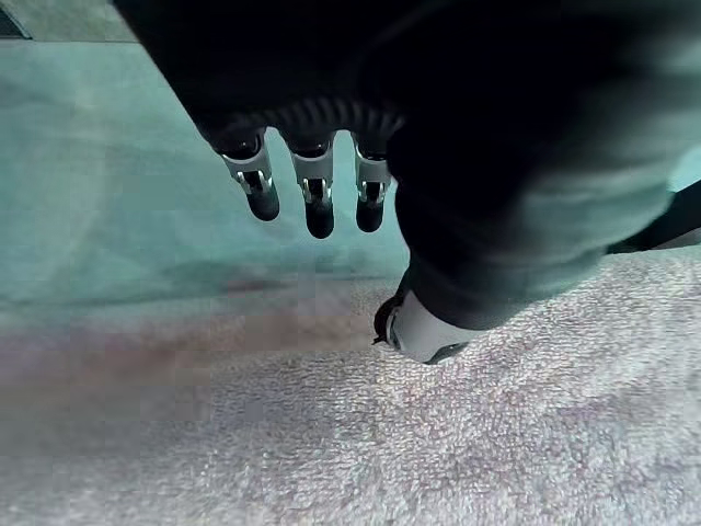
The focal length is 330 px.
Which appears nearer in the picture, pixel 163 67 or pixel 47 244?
pixel 163 67

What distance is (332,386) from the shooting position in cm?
12.6

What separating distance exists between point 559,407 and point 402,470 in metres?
0.067

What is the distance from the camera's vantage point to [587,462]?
122mm

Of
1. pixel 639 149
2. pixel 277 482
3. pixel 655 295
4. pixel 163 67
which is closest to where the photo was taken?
pixel 639 149

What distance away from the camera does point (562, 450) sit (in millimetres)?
124

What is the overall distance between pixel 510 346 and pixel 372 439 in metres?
0.068

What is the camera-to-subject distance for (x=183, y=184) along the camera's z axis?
15.5 centimetres

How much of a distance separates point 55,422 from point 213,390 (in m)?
0.052

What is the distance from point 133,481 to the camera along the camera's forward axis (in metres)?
0.108

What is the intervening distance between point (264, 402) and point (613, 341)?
0.485ft

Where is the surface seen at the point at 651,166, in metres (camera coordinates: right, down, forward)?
(0.042, -0.016, 0.048)

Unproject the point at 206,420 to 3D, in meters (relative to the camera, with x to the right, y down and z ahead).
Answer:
(-0.055, 0.052, 0.117)

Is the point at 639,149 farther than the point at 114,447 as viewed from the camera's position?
No

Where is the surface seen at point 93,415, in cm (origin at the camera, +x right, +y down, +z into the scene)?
(-9.3, 4.9, 11.5)

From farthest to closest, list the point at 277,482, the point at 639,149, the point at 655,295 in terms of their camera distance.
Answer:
the point at 655,295 → the point at 277,482 → the point at 639,149

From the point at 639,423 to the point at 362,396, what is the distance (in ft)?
0.359

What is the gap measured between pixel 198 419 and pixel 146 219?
0.089m

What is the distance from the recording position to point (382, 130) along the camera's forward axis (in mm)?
76

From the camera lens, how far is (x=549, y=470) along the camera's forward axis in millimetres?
120

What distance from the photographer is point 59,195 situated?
0.481ft

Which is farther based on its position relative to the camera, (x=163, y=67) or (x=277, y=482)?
(x=277, y=482)

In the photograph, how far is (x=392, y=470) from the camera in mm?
116
